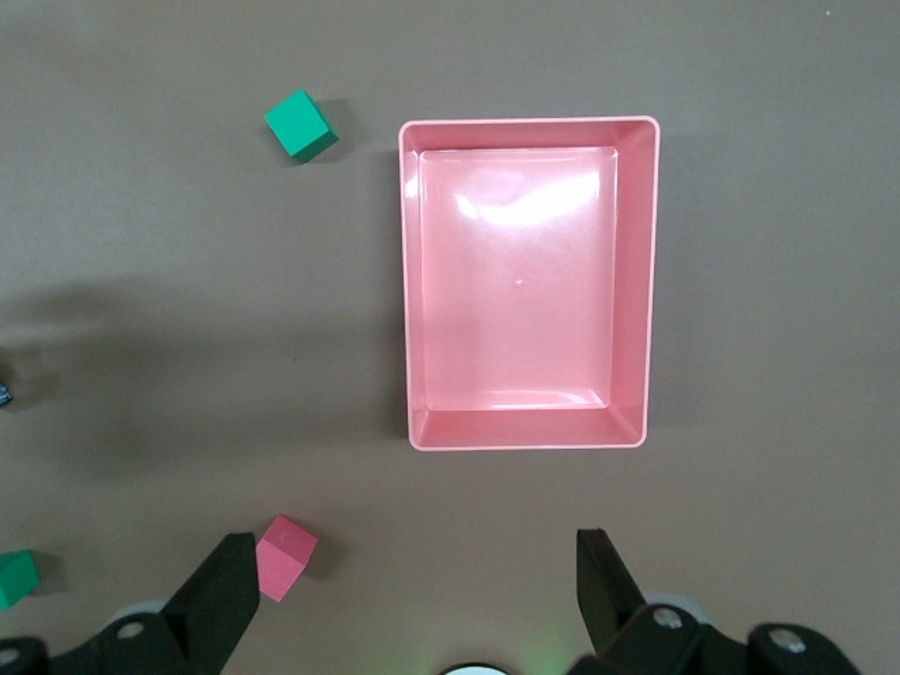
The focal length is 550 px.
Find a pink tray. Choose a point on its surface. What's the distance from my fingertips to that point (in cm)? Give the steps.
Where the fingertips would meet: pixel (417, 537), depth ≈ 16.4 cm
Pink tray: pixel (529, 214), depth ≈ 61.1 cm
Ahead = object depth - fingertip depth = 61.1 - 16.4 = 44.7 cm
Right of the fingertips ≈ 9.6 cm
Down from the fingertips ≈ -20.0 cm
Straight-line distance = √(ahead² + right² + down²) = √(44.7² + 9.6² + (-20.0)²) = 49.9 cm
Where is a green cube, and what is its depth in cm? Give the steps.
Pixel: (298, 123)
Opposite edges: (279, 141), (322, 113)
Apparent size = √((322 - 279)² + (141 - 113)²) = 51 px
True size ≈ 5.2 cm
Distance = focal length × true size / apparent size = 550 × 5.2 / 51 = 56.1 cm
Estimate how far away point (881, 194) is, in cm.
59.8
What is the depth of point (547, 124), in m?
0.516
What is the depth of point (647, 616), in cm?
10.6
